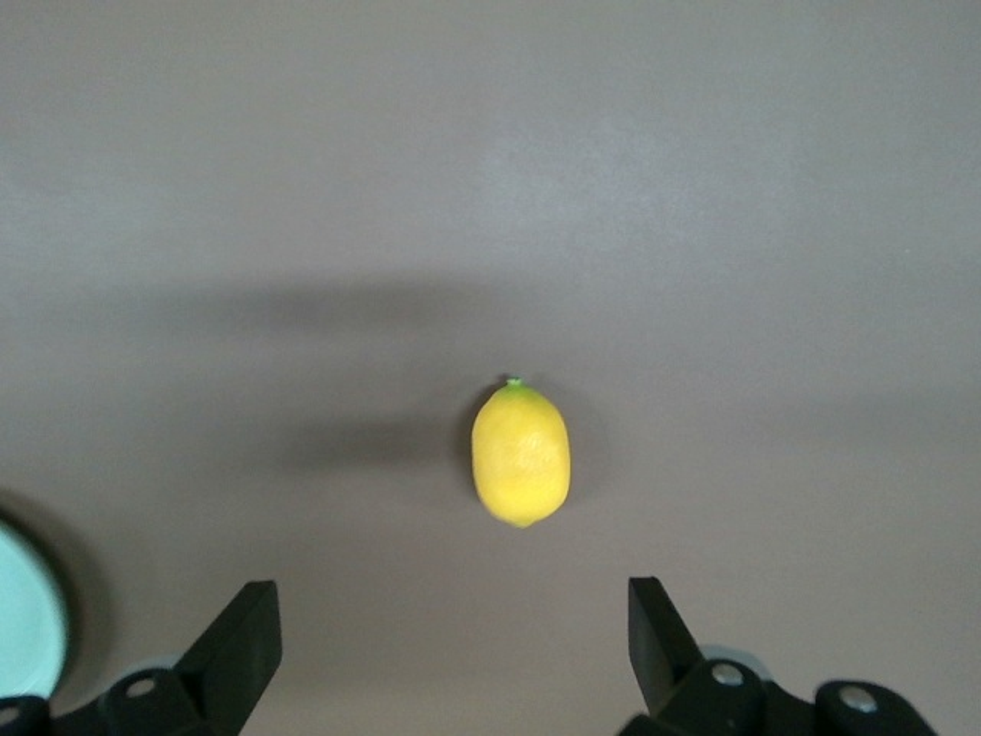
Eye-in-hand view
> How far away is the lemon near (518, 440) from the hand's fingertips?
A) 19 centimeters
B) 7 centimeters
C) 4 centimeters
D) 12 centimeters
A
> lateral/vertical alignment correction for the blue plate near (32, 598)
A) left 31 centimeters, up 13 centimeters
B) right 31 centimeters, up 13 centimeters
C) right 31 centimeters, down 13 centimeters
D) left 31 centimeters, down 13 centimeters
D
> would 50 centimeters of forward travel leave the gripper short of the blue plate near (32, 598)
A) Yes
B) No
B
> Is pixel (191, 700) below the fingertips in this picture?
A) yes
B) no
A
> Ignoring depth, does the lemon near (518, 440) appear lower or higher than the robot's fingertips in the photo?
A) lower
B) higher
B
